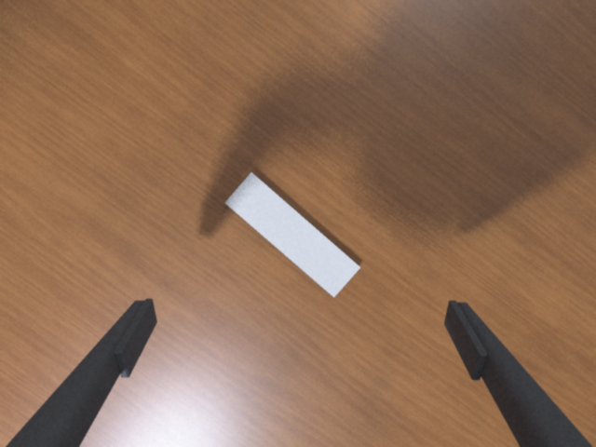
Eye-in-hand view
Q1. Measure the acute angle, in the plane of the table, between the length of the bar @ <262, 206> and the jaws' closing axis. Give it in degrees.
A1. 41°

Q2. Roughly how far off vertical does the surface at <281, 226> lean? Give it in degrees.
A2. 90°

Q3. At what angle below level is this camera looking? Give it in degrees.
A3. 87°

